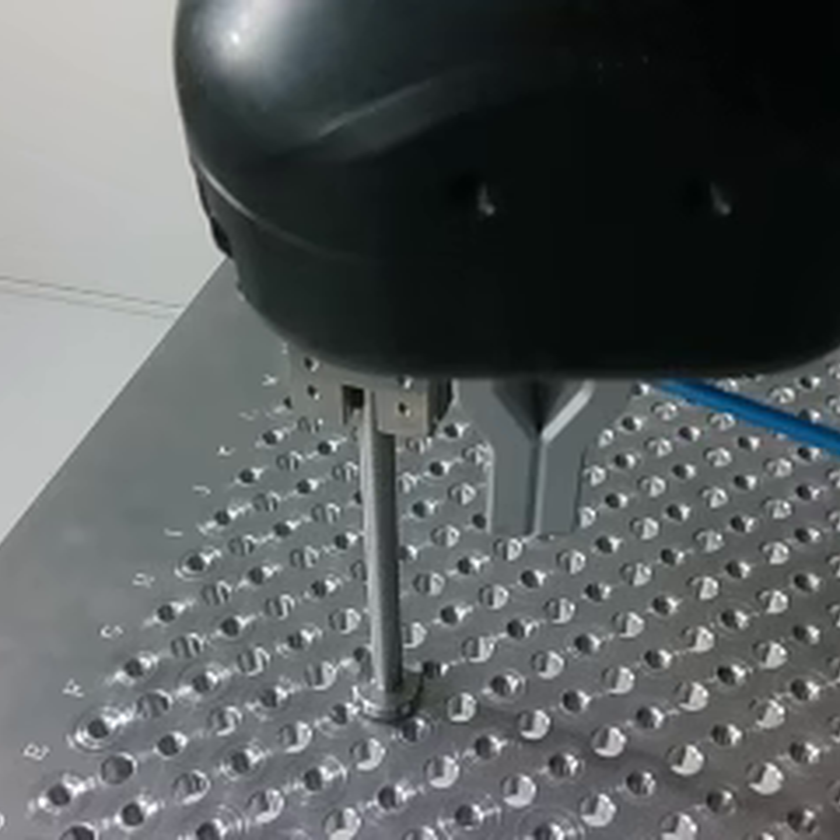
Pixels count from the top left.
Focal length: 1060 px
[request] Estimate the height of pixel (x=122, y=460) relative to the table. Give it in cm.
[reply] 0.0 centimeters
